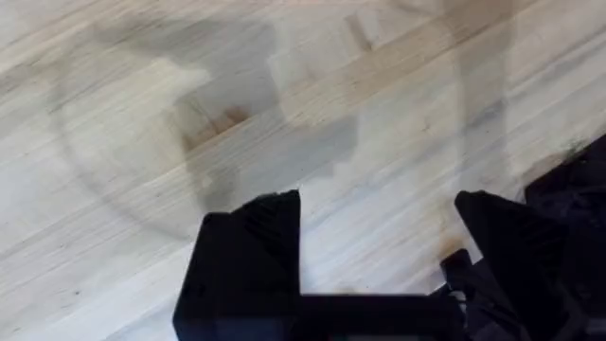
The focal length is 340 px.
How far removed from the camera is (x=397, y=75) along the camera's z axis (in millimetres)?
415

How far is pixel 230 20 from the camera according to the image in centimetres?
34.8

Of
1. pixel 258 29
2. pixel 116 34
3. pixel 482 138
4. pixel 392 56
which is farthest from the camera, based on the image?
pixel 482 138

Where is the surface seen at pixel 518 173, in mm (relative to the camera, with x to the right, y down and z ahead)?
(323, 0, 510)

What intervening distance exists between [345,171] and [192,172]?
18.0 centimetres

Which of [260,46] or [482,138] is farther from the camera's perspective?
[482,138]

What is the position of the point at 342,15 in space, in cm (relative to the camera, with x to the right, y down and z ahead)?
(4.6, -17.4, 37.9)

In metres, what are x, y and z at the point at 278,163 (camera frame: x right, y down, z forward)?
(-0.025, -0.012, 0.399)

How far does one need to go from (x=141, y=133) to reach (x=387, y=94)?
0.918 feet

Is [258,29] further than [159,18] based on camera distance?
Yes

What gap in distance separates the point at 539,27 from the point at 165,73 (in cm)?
47.6

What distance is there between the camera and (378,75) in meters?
0.408

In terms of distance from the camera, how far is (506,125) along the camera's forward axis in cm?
48.1

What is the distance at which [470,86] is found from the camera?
1.471ft

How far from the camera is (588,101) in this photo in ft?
1.692

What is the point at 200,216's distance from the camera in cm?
38.7

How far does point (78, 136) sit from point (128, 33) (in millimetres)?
110

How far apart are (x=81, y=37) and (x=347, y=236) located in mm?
360

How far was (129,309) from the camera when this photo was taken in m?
0.390

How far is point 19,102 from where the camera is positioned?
0.313m

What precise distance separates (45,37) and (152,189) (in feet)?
0.544

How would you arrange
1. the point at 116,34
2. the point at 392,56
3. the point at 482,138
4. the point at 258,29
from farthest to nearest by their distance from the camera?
1. the point at 482,138
2. the point at 392,56
3. the point at 258,29
4. the point at 116,34
